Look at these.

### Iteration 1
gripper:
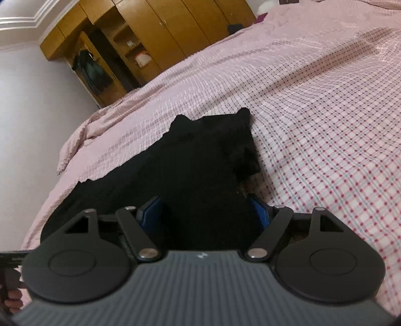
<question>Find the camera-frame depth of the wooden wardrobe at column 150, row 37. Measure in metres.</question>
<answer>2.25</answer>
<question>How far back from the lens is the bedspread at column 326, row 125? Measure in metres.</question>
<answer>0.14</answer>
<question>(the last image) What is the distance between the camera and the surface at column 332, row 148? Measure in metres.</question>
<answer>0.12</answer>

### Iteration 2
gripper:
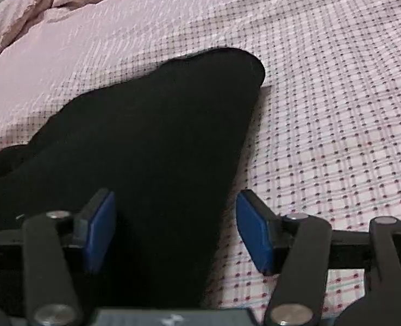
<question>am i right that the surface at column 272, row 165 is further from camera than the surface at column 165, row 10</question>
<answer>No.</answer>

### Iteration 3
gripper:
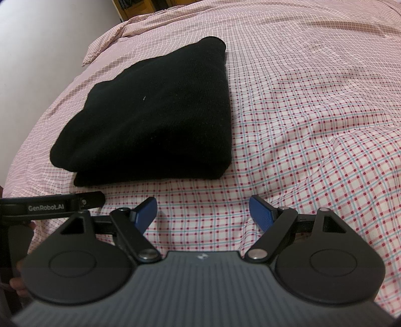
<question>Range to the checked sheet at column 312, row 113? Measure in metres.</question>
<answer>0.15</answer>
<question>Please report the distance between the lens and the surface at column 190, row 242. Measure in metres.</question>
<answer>0.13</answer>
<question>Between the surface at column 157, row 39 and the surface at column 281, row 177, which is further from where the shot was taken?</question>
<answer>surface at column 157, row 39</answer>
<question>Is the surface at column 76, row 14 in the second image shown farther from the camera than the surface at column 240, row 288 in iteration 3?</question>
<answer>Yes.</answer>
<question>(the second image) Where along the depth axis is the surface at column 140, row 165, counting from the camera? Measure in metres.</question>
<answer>0.18</answer>
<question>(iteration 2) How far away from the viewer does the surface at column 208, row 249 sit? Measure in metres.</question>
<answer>0.16</answer>
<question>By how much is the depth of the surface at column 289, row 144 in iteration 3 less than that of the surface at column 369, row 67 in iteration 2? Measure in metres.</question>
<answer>0.09</answer>
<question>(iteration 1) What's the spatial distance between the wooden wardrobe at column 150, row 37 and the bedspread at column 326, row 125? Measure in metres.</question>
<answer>2.86</answer>
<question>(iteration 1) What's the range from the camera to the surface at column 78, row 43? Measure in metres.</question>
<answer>2.37</answer>
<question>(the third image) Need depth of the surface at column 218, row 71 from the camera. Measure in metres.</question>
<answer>0.19</answer>
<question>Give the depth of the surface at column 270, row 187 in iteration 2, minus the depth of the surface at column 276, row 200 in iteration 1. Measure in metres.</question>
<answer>0.08</answer>
